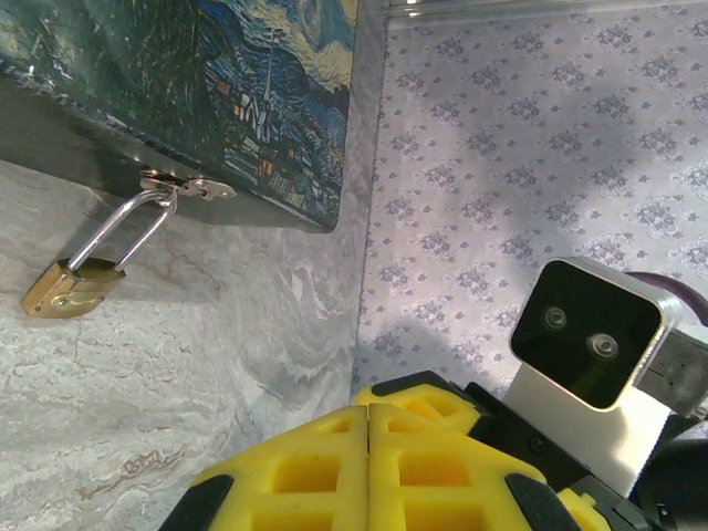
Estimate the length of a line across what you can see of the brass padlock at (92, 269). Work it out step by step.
Real size ≈ 7.5 cm
Opposite edges: (39, 317), (176, 195)
Apparent size = √((176 − 39)² + (317 − 195)²) = 183 px
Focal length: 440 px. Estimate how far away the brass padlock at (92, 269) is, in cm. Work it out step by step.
Distance = focal length × real size ÷ apparent size = 440 × 7.5 ÷ 183 = 18.0 cm
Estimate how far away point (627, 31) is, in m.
0.684
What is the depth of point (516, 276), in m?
0.686
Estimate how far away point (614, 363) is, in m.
0.135
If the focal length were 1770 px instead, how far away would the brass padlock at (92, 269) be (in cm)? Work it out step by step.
Distance = focal length × real size ÷ apparent size = 1770 × 7.5 ÷ 183 = 72.5 cm
